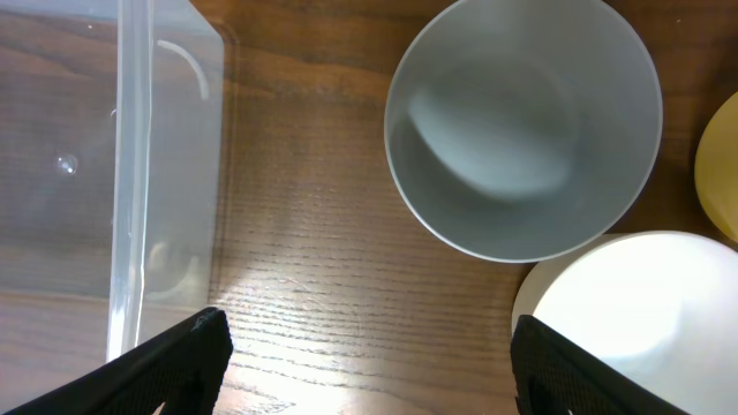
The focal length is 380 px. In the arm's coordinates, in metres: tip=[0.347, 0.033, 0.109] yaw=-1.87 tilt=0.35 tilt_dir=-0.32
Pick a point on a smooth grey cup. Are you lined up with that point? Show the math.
Smooth grey cup: pixel (524, 113)
Spot straight below the gripper: (364, 249)
Gap right in the image ≈ 0.087 m
Gap up in the image ≈ 0.077 m
Image right, in the arm's axes = (cos(yaw), sin(yaw)) = (cos(-1.87), sin(-1.87)) = (-0.295, -0.956)
Image up, in the arm's axes = (-sin(yaw), cos(yaw)) = (0.956, -0.295)
Move = gap right × image right + gap up × image up = 0.087 × (-0.295, -0.956) + 0.077 × (0.956, -0.295) = (0.048, -0.106) m
Target = tip + move = (0.347, 0.033) + (0.048, -0.106) = (0.395, -0.073) m
Length of the move = √(0.048² + (-0.106)²) = 0.116 m
Lined up (within 0.02 m)? 0.116 ≥ 0.02, so no
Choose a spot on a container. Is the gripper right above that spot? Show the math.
Container: pixel (77, 140)
Spot straight below the gripper: (364, 249)
Gap right in the image ≈ -0.163 m
Gap up in the image ≈ 0.062 m
Image right, in the arm's axes = (cos(yaw), sin(yaw)) = (cos(-1.87), sin(-1.87)) = (-0.295, -0.956)
Image up, in the arm's axes = (-sin(yaw), cos(yaw)) = (0.956, -0.295)
Move = gap right × image right + gap up × image up = -0.163 × (-0.295, -0.956) + 0.062 × (0.956, -0.295) = (0.107, 0.138) m
Target = tip + move = (0.347, 0.033) + (0.107, 0.138) = (0.454, 0.171) m
Length of the move = √(0.107² + 0.138²) = 0.175 m
Lined up (within 0.02 m)? 0.175 ≥ 0.02, so no
